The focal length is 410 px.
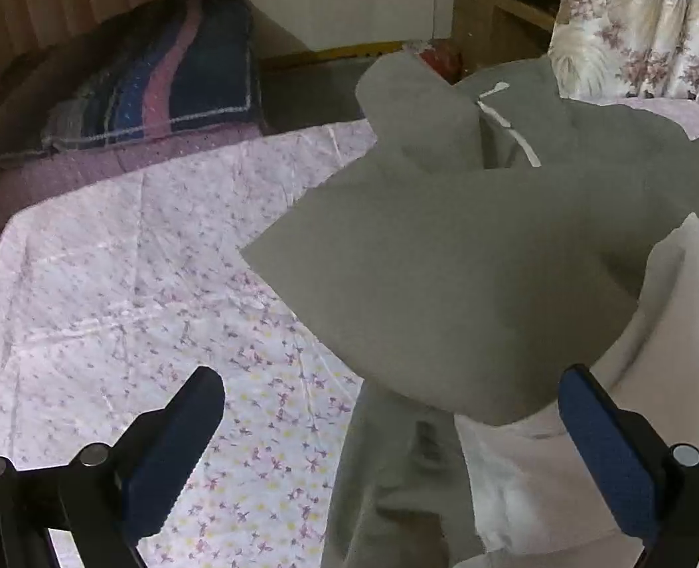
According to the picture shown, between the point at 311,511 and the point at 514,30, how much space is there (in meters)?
1.88

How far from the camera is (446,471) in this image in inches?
7.02

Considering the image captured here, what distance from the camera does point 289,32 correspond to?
208.9 centimetres

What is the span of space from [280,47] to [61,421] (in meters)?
2.46

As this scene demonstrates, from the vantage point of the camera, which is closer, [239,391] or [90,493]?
[90,493]

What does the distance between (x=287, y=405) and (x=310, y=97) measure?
2.01 metres

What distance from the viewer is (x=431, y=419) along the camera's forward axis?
197 millimetres

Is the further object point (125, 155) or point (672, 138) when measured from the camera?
point (125, 155)

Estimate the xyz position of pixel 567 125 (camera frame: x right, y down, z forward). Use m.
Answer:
(0.206, -0.149, 0.329)

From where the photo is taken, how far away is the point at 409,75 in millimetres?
312

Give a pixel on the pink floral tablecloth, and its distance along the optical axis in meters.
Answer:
(123, 309), 0.263 meters

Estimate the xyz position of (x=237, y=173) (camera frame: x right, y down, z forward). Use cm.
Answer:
(-10.2, -9.8, 35.1)

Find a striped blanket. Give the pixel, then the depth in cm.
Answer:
[169,96], 98.5 cm

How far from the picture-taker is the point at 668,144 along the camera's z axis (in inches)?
10.86

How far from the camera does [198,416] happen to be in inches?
3.79

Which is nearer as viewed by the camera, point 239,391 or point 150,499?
point 150,499

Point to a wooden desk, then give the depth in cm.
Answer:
[494, 3], 133.2 cm

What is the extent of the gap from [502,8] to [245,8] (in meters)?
1.16

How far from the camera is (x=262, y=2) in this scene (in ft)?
6.25

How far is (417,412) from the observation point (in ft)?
0.66

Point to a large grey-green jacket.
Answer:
(488, 256)
